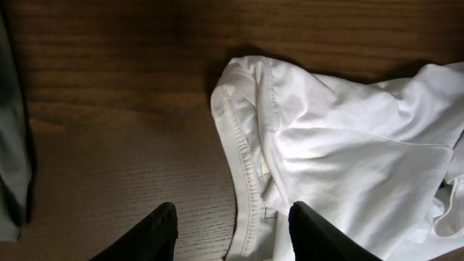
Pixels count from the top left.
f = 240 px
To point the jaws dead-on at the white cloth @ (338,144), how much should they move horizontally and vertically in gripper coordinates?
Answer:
3.9 in to the right, 1.4 in down.
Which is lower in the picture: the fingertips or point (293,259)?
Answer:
Point (293,259).
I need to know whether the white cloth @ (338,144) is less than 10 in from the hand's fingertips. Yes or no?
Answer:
Yes.
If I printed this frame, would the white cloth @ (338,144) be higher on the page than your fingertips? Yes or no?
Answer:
Yes.
